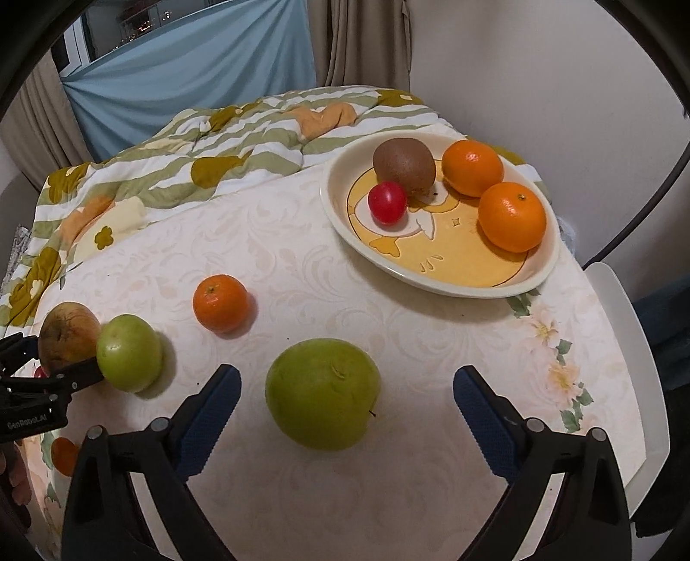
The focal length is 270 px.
<question>Is distance camera to point (x=525, y=203) smaller than 35 centimeters? (yes/no)</question>
<answer>Yes.</answer>
<question>As seen in the photo, which lies farther from the camera: point (x=306, y=288) or point (x=243, y=298)?</question>
<answer>Point (x=306, y=288).</answer>
<question>Let me know the depth of point (x=277, y=111). I need it in centimetres.</question>
<answer>72.0 centimeters.</answer>
